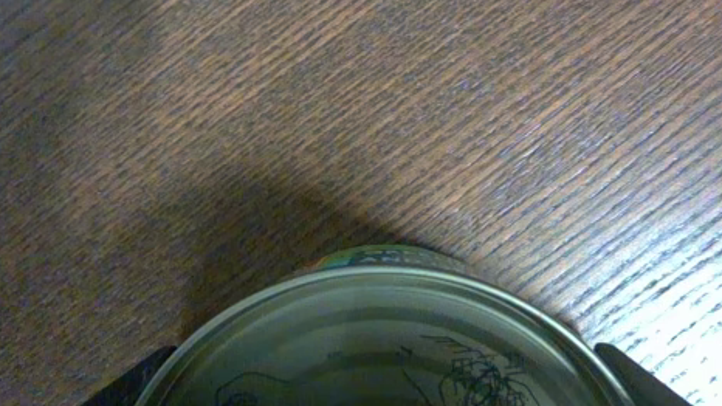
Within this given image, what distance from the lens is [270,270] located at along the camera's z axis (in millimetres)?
102

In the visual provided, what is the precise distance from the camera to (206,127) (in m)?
0.10

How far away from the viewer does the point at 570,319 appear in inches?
3.89

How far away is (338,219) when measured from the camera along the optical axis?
101mm

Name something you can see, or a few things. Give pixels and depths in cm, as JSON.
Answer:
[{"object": "small round tin can", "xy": [392, 377], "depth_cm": 6.8}]

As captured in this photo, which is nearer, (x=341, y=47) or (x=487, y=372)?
(x=487, y=372)

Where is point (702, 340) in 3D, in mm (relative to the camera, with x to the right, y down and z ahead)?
(69, 28, 97)

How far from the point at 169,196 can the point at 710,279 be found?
110 millimetres

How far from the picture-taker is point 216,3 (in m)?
0.10

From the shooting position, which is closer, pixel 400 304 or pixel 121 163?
pixel 400 304

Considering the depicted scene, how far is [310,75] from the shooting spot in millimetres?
101

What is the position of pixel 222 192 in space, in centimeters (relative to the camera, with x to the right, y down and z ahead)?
(-2.8, -0.2, 10.2)

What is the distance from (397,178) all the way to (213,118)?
3.9cm

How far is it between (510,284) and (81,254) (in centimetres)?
8.6

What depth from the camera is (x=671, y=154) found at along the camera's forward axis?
9.7cm

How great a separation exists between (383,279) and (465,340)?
1.4 cm

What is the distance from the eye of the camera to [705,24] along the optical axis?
96 mm
